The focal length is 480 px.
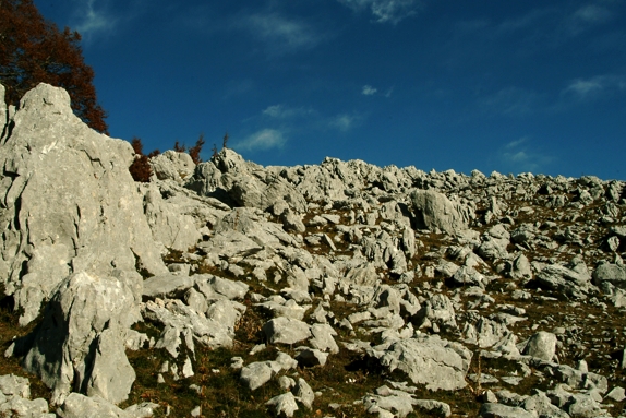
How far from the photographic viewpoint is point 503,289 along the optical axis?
36.8 metres

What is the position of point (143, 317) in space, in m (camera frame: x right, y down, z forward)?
(-6.67, 4.25, 18.65)

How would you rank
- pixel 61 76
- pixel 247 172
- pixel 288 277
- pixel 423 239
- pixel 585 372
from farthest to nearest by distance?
pixel 247 172
pixel 423 239
pixel 61 76
pixel 288 277
pixel 585 372

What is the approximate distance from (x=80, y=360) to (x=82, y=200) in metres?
9.69

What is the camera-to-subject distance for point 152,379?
1504cm

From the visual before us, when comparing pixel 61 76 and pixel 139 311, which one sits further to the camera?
pixel 61 76

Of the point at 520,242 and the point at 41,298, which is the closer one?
the point at 41,298

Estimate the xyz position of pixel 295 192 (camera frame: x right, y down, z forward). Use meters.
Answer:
(-1.83, -1.65, 48.62)

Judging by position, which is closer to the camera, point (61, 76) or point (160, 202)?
point (160, 202)

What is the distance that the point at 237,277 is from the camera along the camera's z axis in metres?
26.9

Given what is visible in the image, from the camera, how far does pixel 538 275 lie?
37830mm

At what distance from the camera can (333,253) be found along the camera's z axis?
38.1 m

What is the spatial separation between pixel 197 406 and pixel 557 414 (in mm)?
11779

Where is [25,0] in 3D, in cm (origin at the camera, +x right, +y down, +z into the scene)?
(-2444, -1771, 4039)

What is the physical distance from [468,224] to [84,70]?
4121cm

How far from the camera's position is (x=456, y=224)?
169 ft

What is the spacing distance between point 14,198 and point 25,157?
213cm

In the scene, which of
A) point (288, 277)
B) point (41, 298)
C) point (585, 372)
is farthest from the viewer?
point (288, 277)

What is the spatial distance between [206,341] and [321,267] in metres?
14.5

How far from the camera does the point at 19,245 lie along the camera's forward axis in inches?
757

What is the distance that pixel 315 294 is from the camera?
93.9 feet

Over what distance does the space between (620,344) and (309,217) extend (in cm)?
2757

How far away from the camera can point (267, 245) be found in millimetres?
33474
